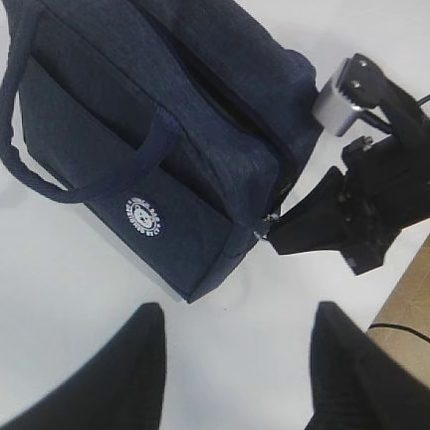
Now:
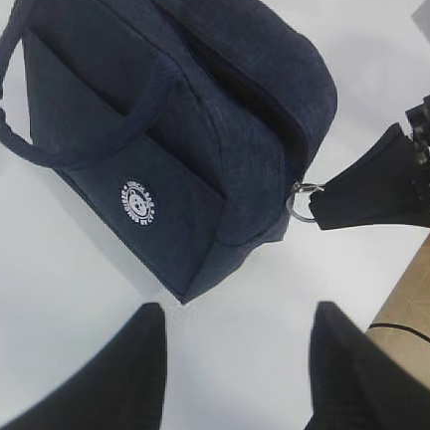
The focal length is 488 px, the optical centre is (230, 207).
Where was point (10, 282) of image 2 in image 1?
[12, 282]
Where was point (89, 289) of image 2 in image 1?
[90, 289]
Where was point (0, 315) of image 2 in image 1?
[2, 314]
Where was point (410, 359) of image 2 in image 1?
[410, 360]
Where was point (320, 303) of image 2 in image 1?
[320, 302]
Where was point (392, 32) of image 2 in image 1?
[392, 33]
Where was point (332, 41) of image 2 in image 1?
[333, 42]
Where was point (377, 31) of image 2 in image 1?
[377, 32]
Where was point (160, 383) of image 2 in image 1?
on the gripper
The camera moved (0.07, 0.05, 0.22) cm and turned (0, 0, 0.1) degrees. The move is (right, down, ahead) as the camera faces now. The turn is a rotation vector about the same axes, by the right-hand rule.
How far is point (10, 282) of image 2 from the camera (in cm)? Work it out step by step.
Same point in image 1: (12, 282)
Lens distortion: small
Without the rotation = (12, 282) rotated by (0, 0, -0.1) degrees = (12, 282)
Disparity in x = 12 - 10 = 2 px, too small to triangulate
Depth ≈ 40.3 cm
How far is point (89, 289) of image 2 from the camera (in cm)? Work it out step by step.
Same point in image 1: (90, 289)
Lens distortion: small
Without the rotation = (90, 289) rotated by (0, 0, -0.1) degrees = (90, 289)
Disparity in x = 90 - 89 = 1 px, too small to triangulate
Depth ≈ 41.1 cm
